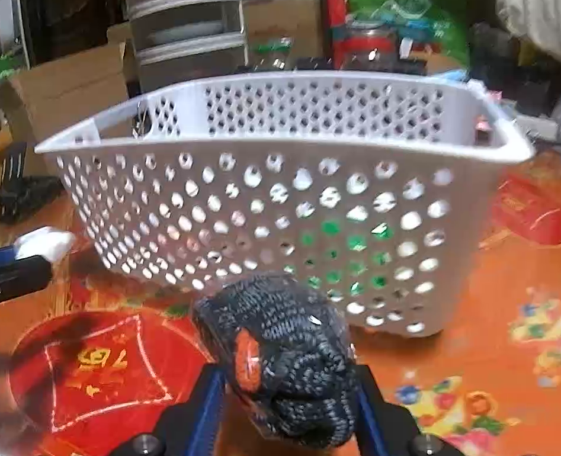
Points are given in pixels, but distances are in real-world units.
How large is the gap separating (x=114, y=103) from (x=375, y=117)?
19.39 inches

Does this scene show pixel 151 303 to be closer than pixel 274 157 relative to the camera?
No

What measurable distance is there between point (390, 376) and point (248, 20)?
3.520ft

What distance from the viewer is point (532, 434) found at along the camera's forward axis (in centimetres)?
13.4

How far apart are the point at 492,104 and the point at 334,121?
0.534ft

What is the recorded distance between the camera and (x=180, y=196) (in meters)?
0.186

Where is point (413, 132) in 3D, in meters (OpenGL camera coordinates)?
(0.120, 0.090, -0.310)

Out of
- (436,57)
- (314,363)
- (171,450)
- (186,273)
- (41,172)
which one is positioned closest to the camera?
(171,450)

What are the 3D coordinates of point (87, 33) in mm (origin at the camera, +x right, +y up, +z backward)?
(-679, 724, -1042)

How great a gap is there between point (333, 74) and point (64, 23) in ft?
3.870

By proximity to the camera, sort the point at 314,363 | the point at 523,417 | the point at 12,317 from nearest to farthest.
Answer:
the point at 314,363, the point at 523,417, the point at 12,317

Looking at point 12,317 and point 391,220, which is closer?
point 391,220

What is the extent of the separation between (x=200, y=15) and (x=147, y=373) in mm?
664

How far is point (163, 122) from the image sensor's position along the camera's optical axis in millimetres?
352

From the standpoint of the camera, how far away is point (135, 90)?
740 mm

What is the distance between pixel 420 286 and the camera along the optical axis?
0.169 metres

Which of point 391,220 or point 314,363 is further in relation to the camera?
point 391,220

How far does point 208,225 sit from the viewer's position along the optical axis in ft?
0.618

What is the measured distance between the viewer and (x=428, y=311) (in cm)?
17.6

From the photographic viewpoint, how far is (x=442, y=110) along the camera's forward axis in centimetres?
28.8

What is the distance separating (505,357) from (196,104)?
14.40 inches

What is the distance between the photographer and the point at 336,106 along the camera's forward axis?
0.330 metres

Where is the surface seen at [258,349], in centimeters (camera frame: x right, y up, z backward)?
(-0.6, -3.4, -9.8)
